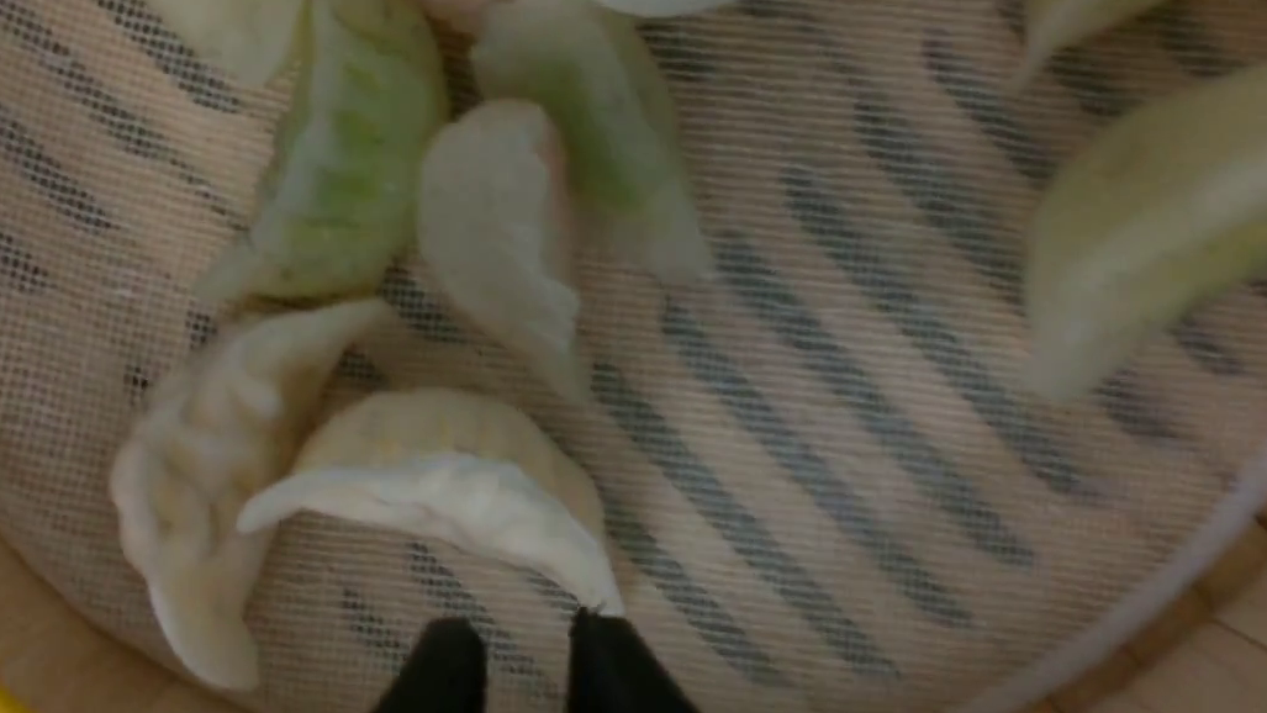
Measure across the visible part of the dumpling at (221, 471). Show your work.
Real size ≈ 4.4 cm
Edge pixels: (164, 632), (277, 316)
Size in pixels = √((277 - 164)² + (632 - 316)²) = 336 px
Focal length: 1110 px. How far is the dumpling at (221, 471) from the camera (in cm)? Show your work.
Distance from the camera = focal length × real size / size in pixels = 1110 × 4.4 / 336 = 14.5 cm
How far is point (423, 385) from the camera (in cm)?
16.2
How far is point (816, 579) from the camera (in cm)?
16.6
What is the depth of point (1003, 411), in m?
0.163
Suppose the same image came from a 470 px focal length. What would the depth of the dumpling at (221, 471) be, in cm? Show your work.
Distance from the camera = focal length × real size / size in pixels = 470 × 4.4 / 336 = 6.2 cm
